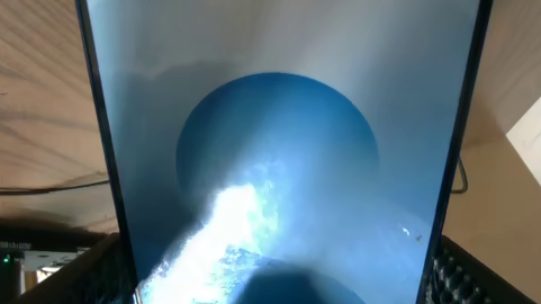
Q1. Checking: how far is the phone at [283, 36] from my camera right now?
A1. ~2.7 in

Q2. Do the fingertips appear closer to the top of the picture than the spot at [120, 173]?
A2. no

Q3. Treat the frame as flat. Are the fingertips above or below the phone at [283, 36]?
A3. below

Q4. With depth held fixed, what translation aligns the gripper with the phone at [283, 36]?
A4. right: 0.0 in; up: 2.3 in

